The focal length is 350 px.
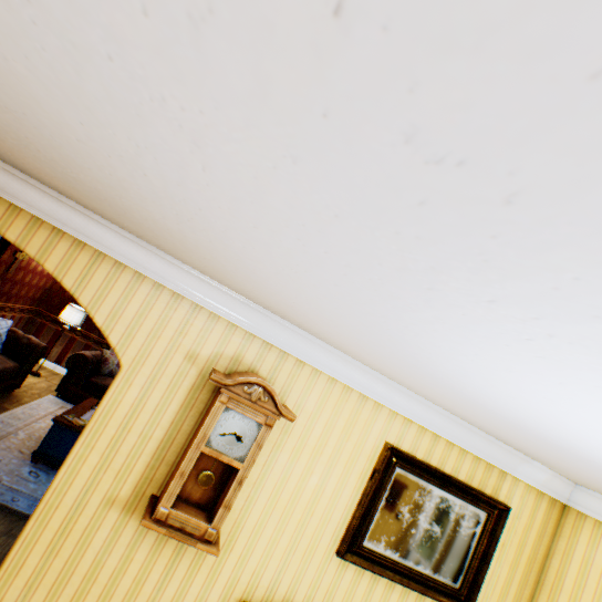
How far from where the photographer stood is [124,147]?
3.34 feet

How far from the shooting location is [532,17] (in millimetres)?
288

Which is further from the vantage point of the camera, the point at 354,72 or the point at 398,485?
the point at 398,485

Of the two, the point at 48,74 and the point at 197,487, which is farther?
the point at 197,487

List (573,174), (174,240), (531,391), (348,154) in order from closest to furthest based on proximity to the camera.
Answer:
(573,174) → (348,154) → (531,391) → (174,240)

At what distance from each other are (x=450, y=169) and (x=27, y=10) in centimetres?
77

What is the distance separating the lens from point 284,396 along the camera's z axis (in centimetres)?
292

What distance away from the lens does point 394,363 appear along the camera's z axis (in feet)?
7.09

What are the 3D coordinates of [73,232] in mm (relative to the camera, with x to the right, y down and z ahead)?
(-1677, -498, 2602)

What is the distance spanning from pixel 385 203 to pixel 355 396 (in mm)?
2661

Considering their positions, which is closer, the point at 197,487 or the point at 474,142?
the point at 474,142

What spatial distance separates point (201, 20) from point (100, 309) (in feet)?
8.60

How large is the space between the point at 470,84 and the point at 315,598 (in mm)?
3631

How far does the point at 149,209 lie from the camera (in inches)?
62.5

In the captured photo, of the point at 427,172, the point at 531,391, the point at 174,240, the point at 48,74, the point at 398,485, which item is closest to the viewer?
the point at 427,172

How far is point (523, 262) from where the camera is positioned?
0.59m

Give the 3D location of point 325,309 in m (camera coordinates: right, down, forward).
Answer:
(0.12, 0.04, 1.69)

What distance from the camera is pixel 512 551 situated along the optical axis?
3.32 m

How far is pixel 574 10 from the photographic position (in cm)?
27

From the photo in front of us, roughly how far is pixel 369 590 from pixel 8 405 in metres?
6.66

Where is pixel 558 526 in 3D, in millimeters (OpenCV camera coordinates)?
(2506, 2199, 3440)

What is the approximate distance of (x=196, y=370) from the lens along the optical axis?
2770 millimetres

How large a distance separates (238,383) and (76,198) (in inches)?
64.9
